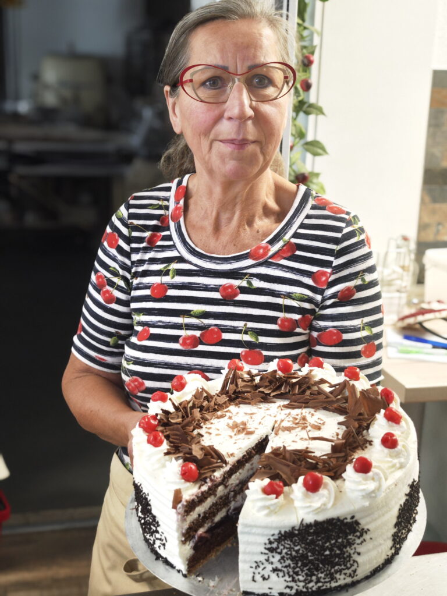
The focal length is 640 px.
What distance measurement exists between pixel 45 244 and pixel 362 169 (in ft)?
11.0

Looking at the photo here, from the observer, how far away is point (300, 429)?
109cm

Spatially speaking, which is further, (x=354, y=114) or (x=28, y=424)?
(x=28, y=424)

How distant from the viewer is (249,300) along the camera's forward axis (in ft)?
4.20

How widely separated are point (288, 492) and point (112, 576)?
25.1 inches

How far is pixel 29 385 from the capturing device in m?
3.53

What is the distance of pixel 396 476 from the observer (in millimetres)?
980

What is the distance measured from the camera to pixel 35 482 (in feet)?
9.61

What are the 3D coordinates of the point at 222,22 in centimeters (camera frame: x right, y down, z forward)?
(0, -53, 123)

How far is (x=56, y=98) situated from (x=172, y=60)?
276 cm

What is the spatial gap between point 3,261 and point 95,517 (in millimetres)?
2664

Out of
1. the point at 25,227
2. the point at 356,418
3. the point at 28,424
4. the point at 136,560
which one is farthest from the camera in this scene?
the point at 25,227

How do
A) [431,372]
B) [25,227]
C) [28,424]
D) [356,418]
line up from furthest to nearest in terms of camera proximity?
[25,227] → [28,424] → [431,372] → [356,418]

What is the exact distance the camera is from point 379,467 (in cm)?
97

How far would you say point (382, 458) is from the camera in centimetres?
100

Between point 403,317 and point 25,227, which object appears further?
point 25,227

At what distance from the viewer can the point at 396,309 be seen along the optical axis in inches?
88.2

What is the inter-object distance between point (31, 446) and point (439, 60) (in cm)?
246

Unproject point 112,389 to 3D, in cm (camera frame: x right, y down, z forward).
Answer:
(-24, 20, 139)

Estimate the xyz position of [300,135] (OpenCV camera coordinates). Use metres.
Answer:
(0.27, -0.56, 2.22)

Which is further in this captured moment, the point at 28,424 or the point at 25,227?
the point at 25,227

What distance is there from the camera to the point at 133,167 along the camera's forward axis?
164 inches

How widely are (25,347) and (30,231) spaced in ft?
5.13
